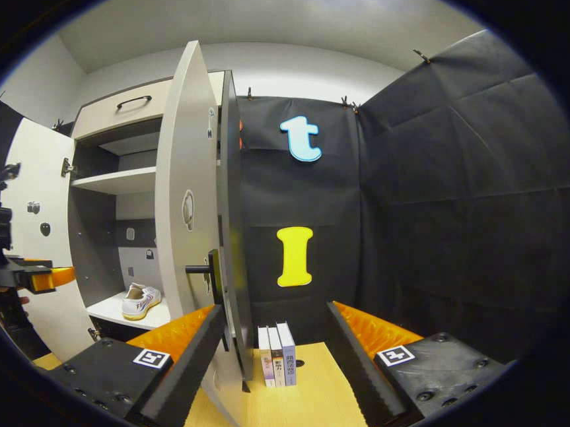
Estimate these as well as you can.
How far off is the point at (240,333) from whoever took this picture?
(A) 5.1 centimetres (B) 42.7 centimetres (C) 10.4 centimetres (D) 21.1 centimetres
B
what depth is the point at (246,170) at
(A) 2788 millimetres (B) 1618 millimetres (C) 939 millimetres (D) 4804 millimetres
C
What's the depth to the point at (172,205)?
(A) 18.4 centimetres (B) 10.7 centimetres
A
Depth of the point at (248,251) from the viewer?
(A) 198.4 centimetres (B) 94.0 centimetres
B
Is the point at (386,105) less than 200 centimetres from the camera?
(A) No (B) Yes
B
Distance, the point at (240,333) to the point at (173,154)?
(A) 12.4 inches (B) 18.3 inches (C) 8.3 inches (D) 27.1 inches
B
